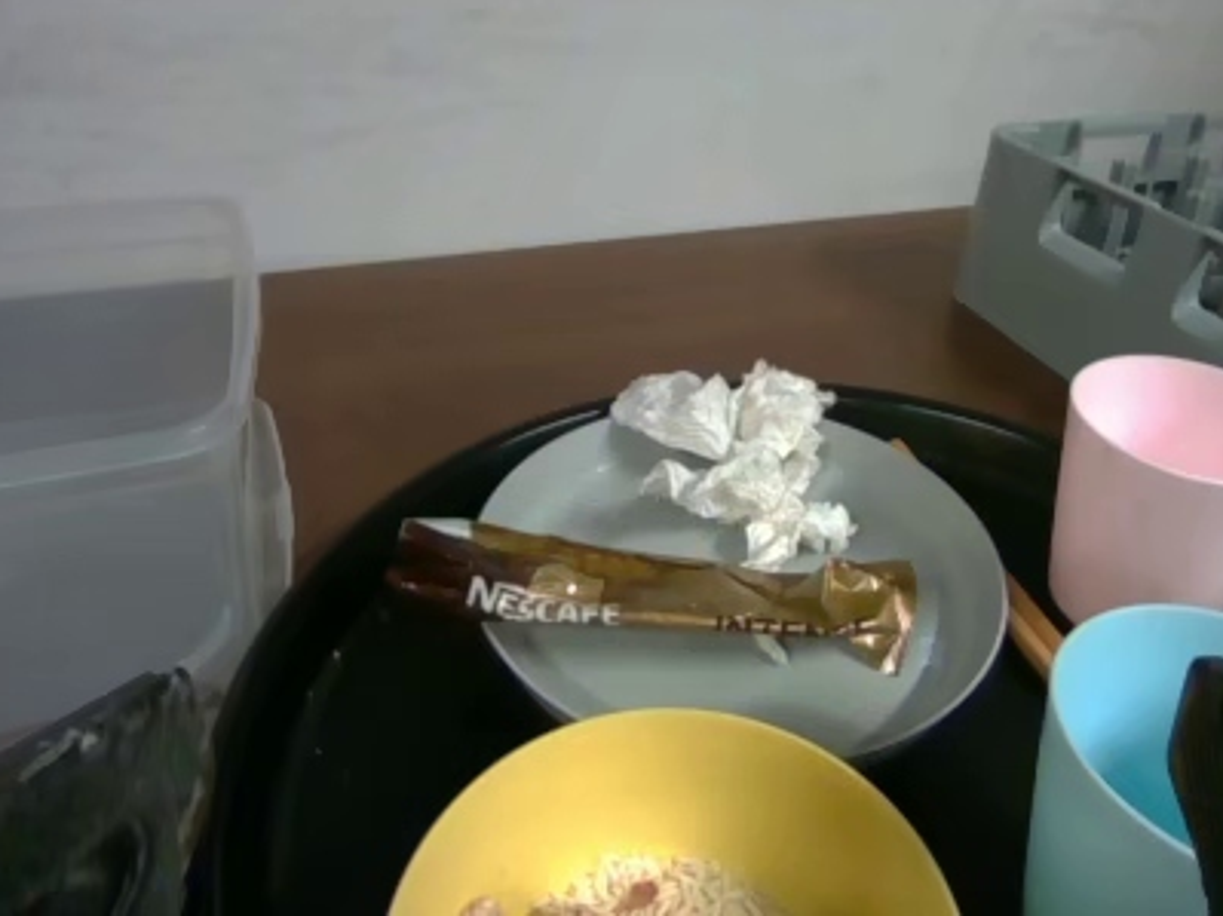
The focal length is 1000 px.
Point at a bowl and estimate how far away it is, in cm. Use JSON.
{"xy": [632, 779], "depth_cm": 25.7}
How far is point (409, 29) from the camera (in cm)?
55.7
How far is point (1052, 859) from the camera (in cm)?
23.0
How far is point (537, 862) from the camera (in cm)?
24.5
